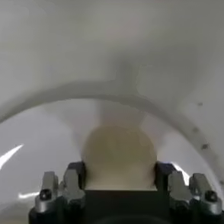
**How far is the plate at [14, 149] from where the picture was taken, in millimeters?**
I'd say 292 millimeters.

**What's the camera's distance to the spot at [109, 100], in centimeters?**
The depth is 30.0 centimeters.

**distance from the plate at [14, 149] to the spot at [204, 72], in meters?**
It comes to 0.257 meters.

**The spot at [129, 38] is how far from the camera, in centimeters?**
Around 32.0 centimeters.

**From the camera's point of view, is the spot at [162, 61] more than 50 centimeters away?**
no

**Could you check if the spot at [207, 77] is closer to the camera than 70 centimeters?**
yes

